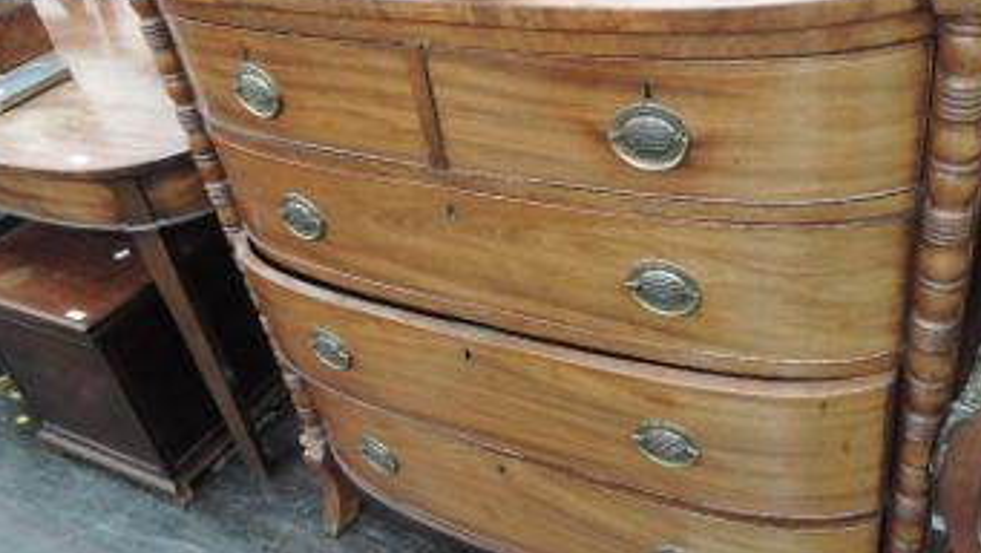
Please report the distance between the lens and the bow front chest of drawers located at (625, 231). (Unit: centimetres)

approx. 167.0 centimetres

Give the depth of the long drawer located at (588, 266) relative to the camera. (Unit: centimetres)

approx. 173.9 centimetres

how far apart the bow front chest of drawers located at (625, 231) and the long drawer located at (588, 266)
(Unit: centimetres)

approx. 9.4 centimetres

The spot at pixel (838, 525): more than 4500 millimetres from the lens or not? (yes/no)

no

